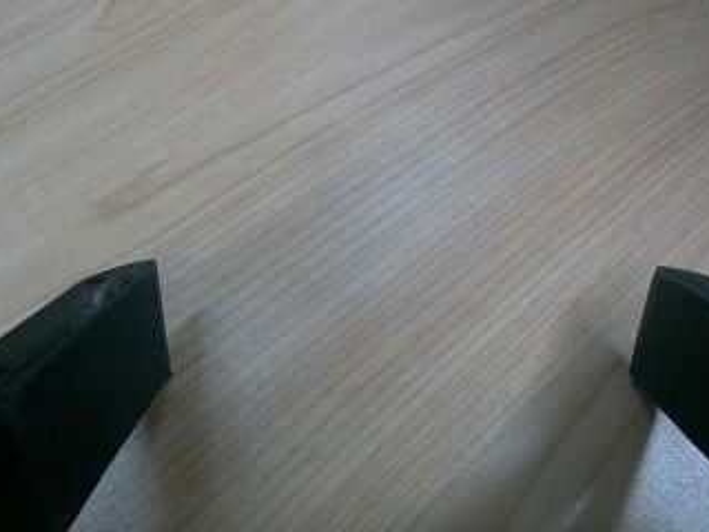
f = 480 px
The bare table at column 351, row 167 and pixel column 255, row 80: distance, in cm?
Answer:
4 cm
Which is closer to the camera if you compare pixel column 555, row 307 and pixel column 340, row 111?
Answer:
pixel column 555, row 307
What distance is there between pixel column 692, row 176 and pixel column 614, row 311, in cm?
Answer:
4 cm
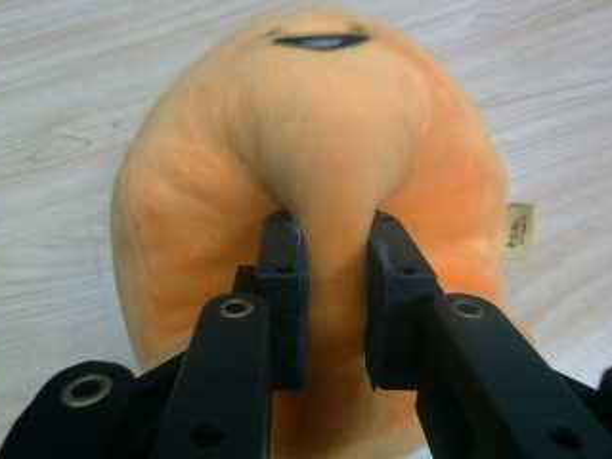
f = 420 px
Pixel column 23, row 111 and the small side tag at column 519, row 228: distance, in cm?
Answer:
27 cm
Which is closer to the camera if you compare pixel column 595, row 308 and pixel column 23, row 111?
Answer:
pixel column 595, row 308
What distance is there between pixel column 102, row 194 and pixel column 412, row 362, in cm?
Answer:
18 cm
